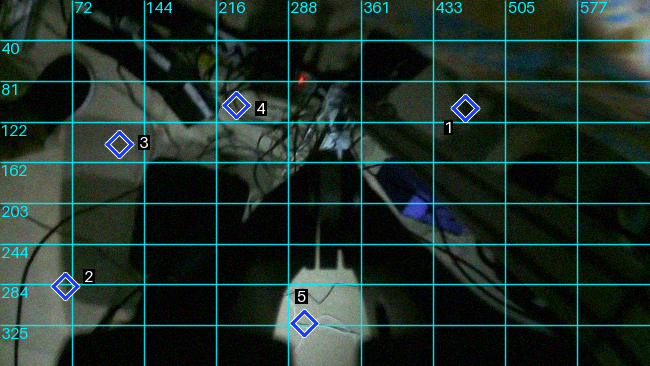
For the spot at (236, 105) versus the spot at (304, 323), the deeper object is the spot at (304, 323).
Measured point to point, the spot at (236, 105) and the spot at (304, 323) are 669 mm apart.
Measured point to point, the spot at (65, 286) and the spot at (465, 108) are 1097 mm apart.
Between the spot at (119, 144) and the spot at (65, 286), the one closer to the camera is the spot at (119, 144).
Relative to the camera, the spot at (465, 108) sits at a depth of 634 mm.
